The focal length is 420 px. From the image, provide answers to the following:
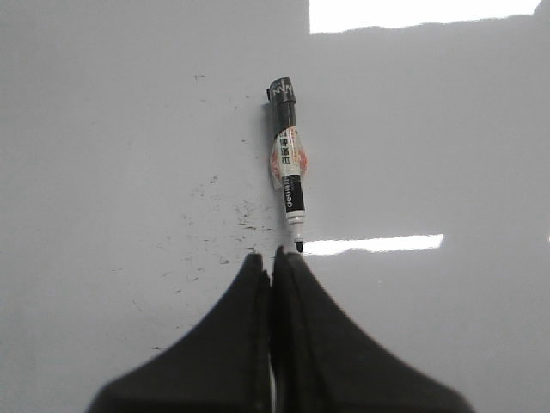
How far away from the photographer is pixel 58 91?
0.36 m

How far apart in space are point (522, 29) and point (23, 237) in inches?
17.75

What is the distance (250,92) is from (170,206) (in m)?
0.12

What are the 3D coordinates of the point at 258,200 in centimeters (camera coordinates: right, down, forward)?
(-1.4, 1.0, 34.2)

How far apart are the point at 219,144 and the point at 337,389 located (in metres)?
0.31

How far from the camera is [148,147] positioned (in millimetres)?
351

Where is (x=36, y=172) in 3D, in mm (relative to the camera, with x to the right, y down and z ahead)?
(-195, -12, 347)

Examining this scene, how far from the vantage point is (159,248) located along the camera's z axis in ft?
1.10

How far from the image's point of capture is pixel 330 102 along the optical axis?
35.9 cm

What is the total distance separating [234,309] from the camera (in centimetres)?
8.5

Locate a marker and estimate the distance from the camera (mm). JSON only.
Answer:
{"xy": [287, 168], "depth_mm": 320}

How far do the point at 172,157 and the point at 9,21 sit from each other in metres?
0.19

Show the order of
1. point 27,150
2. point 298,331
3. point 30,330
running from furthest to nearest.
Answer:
point 27,150 > point 30,330 > point 298,331

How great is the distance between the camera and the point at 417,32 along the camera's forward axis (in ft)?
1.21

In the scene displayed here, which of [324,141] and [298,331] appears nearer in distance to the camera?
[298,331]

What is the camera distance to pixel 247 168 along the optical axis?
348mm

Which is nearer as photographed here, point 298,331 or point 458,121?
point 298,331

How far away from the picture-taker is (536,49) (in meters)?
0.37
